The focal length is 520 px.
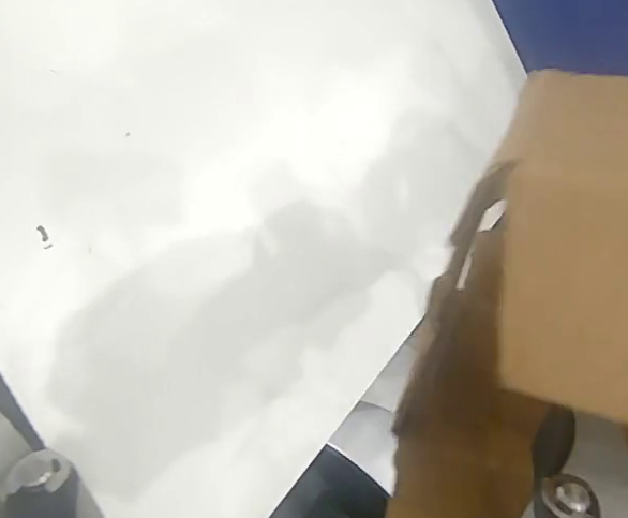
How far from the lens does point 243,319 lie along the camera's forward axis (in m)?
0.327

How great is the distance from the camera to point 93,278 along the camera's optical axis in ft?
0.918

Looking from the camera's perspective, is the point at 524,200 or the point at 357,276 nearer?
the point at 524,200

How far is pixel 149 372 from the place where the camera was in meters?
0.285

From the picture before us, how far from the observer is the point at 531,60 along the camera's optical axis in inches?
24.24

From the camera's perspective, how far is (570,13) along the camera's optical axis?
0.584 meters

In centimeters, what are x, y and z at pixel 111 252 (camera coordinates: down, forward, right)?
(-0.4, 28.9, -11.2)

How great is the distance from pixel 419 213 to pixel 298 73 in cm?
14.7

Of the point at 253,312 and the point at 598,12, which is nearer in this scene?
the point at 253,312

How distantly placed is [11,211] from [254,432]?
0.184 metres

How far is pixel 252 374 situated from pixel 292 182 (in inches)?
5.41

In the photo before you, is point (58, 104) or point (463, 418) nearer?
point (463, 418)

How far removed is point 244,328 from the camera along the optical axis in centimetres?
32.6

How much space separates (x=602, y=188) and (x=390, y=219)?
332 mm

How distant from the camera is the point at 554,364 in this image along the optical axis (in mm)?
79

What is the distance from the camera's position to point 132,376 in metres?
0.279

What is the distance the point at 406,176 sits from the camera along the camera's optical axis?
1.457 ft

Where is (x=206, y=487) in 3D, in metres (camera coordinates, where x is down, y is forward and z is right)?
(0.135, 0.288, -0.064)

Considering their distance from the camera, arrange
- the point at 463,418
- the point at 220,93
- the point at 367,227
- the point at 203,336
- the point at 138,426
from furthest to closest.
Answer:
the point at 367,227 > the point at 220,93 > the point at 203,336 > the point at 138,426 > the point at 463,418

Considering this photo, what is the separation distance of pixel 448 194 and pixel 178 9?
261 millimetres

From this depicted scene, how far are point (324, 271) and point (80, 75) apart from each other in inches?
7.50

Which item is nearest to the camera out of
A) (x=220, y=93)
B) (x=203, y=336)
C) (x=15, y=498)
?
(x=15, y=498)

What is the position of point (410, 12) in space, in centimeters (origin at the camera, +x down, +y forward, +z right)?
(-21.7, 48.8, 8.6)
